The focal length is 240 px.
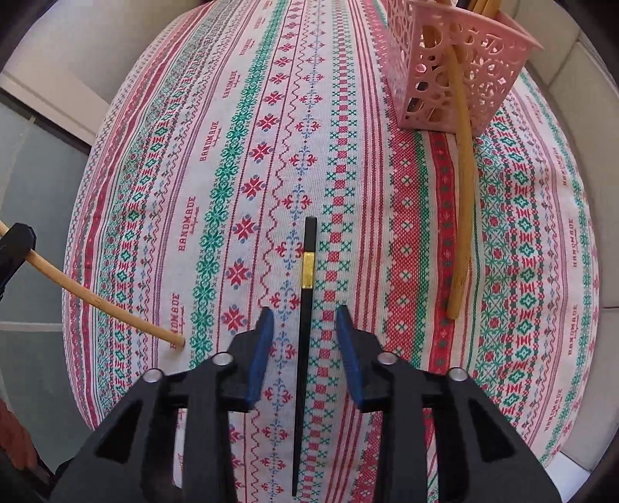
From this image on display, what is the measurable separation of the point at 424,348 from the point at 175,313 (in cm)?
16.0

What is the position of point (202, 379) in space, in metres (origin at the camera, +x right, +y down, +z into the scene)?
(-0.034, 0.040, 0.066)

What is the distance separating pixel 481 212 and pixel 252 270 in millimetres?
146

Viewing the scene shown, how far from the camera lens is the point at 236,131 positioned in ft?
0.527

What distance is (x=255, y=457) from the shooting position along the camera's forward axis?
0.119 meters

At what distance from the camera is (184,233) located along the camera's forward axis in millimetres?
154

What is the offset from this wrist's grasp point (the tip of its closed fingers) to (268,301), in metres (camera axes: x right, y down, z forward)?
(-0.022, -0.011, 0.006)

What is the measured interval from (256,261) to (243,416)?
0.338 ft

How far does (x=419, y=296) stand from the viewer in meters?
0.119

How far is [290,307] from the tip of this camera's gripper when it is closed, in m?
0.013

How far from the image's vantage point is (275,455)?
11.7cm

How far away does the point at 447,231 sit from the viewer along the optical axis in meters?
0.120

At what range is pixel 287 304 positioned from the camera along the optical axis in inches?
5.21

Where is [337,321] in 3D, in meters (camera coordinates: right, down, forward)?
(0.016, 0.032, 0.115)

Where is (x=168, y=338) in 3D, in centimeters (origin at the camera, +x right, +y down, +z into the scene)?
(-8.8, 5.3, 13.0)

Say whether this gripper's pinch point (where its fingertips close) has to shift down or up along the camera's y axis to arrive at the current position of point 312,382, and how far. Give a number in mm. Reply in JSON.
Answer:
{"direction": "down", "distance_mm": 35}

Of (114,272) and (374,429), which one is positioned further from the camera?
(114,272)

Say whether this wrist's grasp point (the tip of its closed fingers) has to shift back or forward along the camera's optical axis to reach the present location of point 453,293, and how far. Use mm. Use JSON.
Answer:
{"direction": "back", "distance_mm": 19}

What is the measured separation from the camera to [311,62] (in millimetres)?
159

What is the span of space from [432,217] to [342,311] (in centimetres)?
7.4

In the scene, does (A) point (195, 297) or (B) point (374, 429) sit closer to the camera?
(B) point (374, 429)

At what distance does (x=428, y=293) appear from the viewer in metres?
0.118

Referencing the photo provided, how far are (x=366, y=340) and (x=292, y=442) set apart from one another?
0.093m

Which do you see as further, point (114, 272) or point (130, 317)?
point (114, 272)

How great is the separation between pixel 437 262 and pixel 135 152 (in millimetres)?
285
